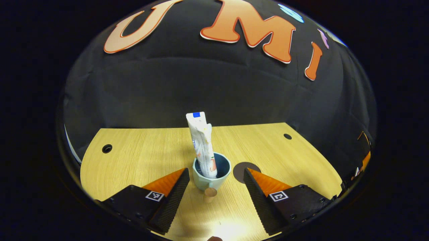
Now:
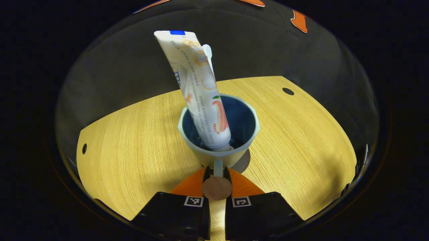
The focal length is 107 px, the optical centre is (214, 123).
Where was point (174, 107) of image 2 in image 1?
[189, 142]
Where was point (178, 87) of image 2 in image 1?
hidden
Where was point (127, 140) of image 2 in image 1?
[147, 158]
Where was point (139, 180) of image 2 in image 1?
hidden
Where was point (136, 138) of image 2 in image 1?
[156, 158]
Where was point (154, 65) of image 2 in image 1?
[181, 106]
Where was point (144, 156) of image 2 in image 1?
[162, 173]
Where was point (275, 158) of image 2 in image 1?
hidden
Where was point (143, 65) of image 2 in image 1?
[172, 103]
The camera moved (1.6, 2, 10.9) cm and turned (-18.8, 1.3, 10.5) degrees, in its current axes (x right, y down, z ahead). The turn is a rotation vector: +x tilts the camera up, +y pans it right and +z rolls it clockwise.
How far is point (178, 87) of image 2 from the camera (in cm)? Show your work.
Same point in image 1: hidden, so can't triangulate
Estimated depth ≈ 33.1 cm
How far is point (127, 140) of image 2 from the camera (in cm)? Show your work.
Same point in image 1: (147, 158)
Lens distortion: too large to triangulate
Estimated depth ≈ 20.6 cm
